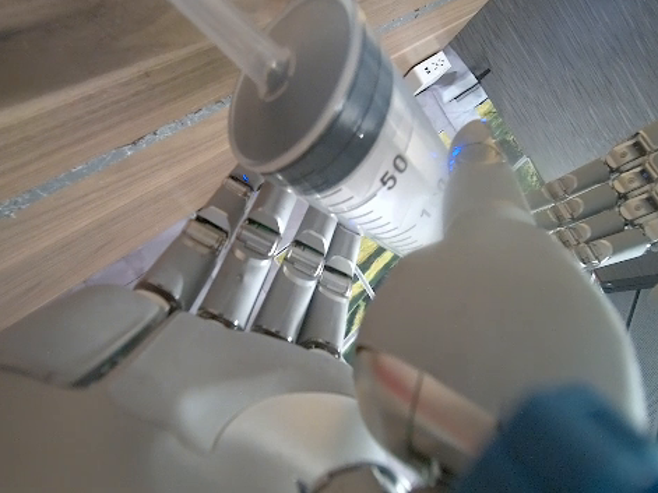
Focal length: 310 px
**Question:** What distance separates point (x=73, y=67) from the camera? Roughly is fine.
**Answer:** 16 cm

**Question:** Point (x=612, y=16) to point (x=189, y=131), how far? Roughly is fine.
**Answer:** 172 cm

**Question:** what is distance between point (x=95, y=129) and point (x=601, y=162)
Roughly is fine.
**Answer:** 38 cm

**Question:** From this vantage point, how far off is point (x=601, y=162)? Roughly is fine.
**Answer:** 26 cm

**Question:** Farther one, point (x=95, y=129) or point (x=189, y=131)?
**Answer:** point (x=189, y=131)

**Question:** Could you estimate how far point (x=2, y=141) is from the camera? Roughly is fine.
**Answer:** 17 cm

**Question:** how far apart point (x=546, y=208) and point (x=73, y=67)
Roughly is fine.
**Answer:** 35 cm

